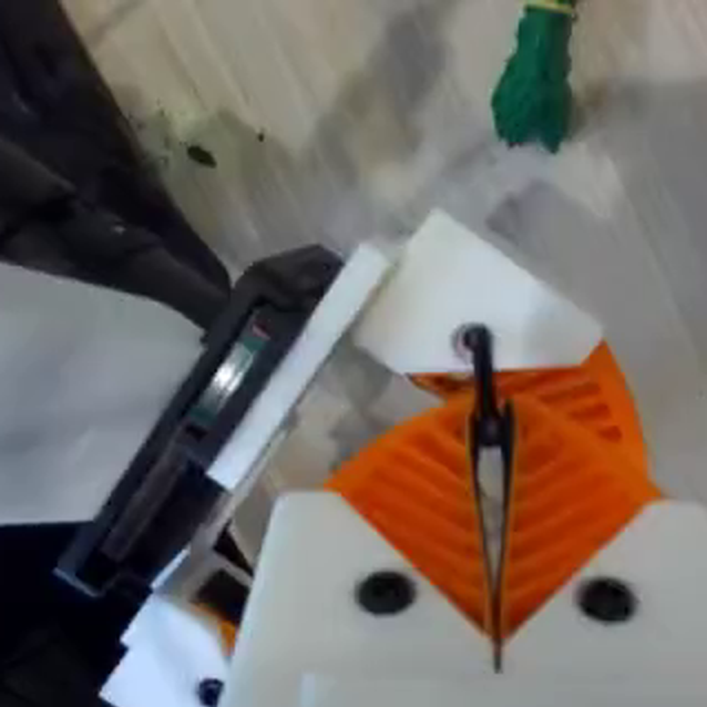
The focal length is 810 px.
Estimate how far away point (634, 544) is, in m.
0.150
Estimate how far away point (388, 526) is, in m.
0.160
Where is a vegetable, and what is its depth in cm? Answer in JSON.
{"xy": [537, 80], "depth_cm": 32.2}
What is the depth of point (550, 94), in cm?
32.6
